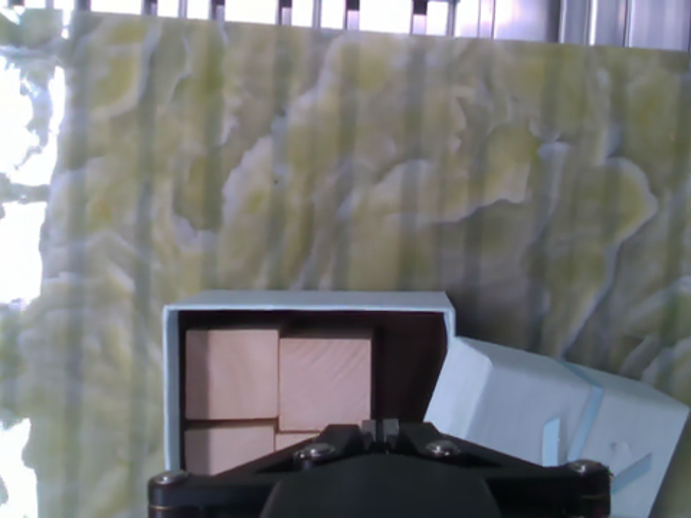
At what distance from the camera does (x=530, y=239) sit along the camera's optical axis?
37.9 cm

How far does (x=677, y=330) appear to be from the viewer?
37.5 cm

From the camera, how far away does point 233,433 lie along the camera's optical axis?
1.080 ft

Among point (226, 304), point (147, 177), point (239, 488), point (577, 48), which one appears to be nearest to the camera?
point (239, 488)

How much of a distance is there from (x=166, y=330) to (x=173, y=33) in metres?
0.179

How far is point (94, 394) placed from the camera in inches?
16.05

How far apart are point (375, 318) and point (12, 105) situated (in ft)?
0.815

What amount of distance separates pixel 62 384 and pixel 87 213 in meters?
0.105

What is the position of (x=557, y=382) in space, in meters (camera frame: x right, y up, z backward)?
(0.101, -0.059, -0.305)

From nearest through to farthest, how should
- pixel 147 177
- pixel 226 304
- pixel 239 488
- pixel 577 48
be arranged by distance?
1. pixel 239 488
2. pixel 226 304
3. pixel 577 48
4. pixel 147 177

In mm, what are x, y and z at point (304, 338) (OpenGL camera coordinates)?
(-20, -40, -325)

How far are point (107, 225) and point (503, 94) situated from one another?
24.7cm

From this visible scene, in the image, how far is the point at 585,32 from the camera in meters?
0.372

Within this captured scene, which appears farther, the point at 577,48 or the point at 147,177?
the point at 147,177

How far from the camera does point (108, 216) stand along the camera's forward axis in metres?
0.399

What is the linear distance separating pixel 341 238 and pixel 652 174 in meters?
0.187

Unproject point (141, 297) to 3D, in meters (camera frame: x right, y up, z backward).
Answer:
(-0.121, -0.023, -0.401)

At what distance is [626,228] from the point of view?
37.4cm

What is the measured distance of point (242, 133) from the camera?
38.9 cm

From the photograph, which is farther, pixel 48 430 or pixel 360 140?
pixel 48 430

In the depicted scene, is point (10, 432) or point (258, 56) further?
point (10, 432)

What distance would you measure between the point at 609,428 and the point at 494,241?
12.2 cm

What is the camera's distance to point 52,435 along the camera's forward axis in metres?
0.411
